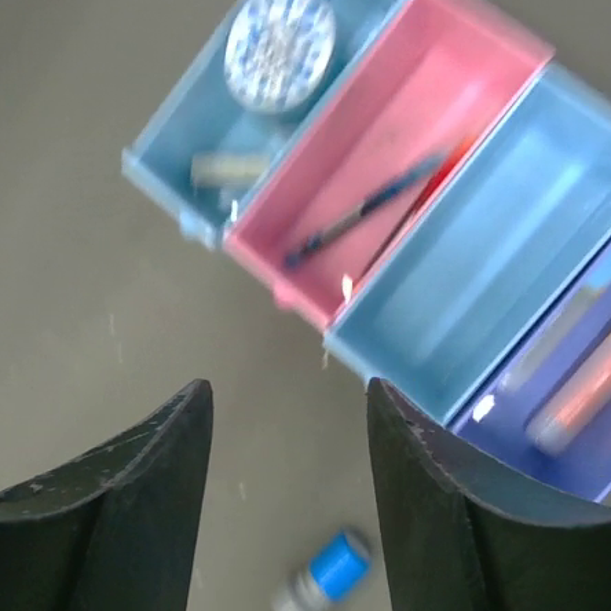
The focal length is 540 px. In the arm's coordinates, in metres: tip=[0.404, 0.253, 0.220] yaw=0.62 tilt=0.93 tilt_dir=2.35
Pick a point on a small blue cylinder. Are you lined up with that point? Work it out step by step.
Small blue cylinder: at (340, 566)
Spot straight below the gripper: (358, 364)
Error right in the image ~ -0.009 m
Error up in the image ~ -0.123 m
Image right, in the arm's axes = (cos(yaw), sin(yaw)) = (cos(0.62), sin(0.62)) = (0.814, 0.581)
Image up, in the arm's axes = (-sin(yaw), cos(yaw)) = (-0.581, 0.814)
Move = error right * image right + error up * image up = -0.009 * (0.814, 0.581) + (-0.123) * (-0.581, 0.814) = (0.064, -0.105) m
New position = tip + move = (0.404, 0.253) + (0.064, -0.105) = (0.468, 0.148) m
Length of the move = sqrt(0.064**2 + (-0.105)**2) = 0.123 m
Lined up (within 0.02 m)? 0.123 >= 0.02, so no
